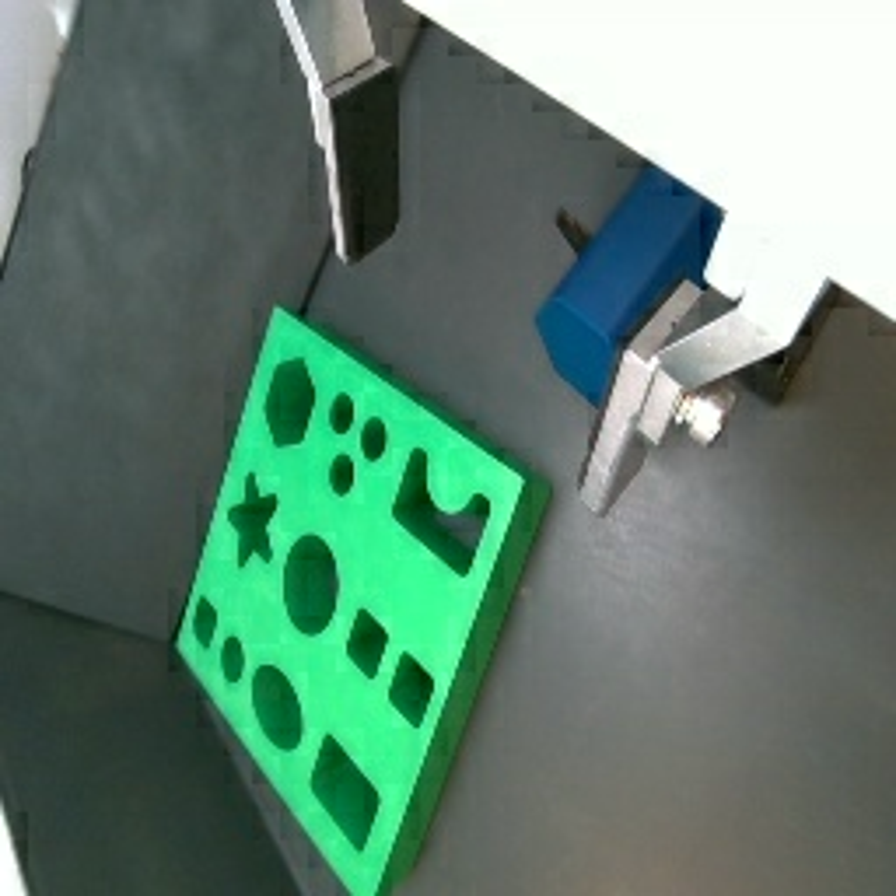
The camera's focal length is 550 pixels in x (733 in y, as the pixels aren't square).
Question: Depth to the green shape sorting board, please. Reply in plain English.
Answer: The camera is 36.3 centimeters from the green shape sorting board.

